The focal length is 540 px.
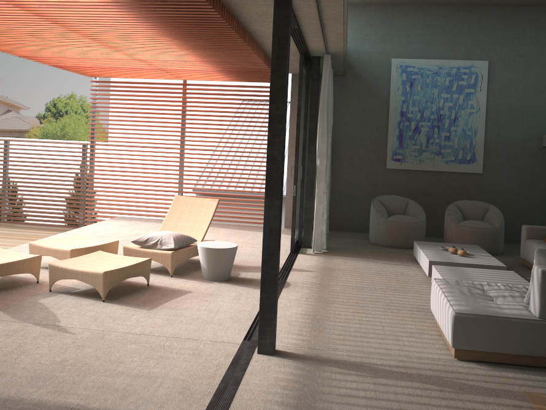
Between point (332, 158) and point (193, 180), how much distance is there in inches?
109

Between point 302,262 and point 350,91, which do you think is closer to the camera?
point 302,262

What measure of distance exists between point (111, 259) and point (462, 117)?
6907 mm

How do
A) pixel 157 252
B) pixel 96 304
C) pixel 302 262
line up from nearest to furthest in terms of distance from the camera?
pixel 96 304 → pixel 157 252 → pixel 302 262

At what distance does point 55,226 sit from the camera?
1120 centimetres

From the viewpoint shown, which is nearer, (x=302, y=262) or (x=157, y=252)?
(x=157, y=252)

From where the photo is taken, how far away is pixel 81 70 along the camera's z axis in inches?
384

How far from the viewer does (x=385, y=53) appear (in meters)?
9.93

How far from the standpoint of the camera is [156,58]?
7.86 meters

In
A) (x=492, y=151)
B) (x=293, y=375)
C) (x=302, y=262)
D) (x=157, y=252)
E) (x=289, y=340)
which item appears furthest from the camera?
(x=492, y=151)

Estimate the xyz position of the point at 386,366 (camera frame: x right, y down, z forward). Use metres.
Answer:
(0.81, 1.15, 4.02)

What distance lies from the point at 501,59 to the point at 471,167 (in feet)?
6.64

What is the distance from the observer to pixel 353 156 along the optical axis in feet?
33.5

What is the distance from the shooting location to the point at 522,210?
9.91m

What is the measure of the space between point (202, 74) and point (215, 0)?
476 centimetres

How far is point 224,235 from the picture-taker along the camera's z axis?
30.7 ft

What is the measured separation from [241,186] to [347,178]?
2062 mm

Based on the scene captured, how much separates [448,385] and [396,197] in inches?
233

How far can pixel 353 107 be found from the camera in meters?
10.1

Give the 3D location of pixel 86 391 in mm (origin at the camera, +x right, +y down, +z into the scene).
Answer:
(-1144, 1141, 3443)

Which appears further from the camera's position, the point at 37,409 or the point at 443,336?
the point at 443,336

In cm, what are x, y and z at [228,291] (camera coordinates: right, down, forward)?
(-47, 91, 585)

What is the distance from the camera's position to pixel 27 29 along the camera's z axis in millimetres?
6094
